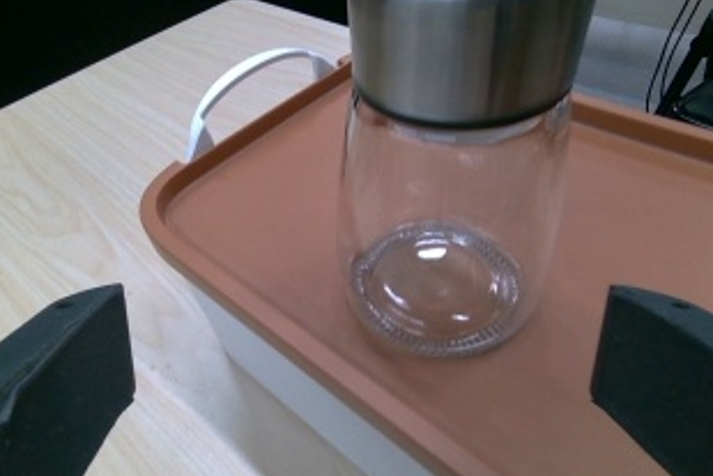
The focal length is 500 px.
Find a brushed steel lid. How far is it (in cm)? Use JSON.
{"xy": [465, 58], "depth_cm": 9.3}
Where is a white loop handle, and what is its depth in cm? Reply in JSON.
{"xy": [201, 139], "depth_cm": 22.5}
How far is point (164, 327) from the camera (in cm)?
29.0
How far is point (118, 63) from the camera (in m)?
0.533
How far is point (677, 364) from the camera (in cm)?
7.5
